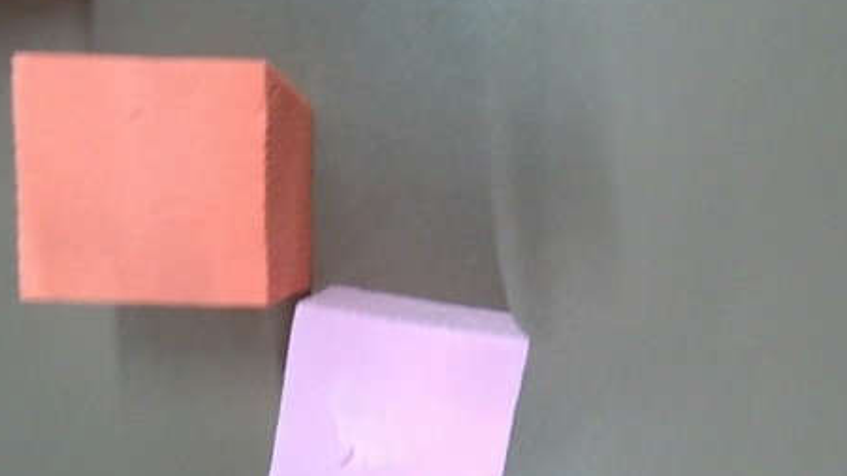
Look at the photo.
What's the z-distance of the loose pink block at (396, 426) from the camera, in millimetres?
Approximately 185 mm
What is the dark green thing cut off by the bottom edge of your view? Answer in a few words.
It's a pale purple block, not green.
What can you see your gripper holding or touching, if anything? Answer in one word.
Nothing
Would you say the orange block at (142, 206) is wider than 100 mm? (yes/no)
No
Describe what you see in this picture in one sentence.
An orange-red cube and a pale purple block, which is cut off by the bottom edge, are seen against a plain grey surface.
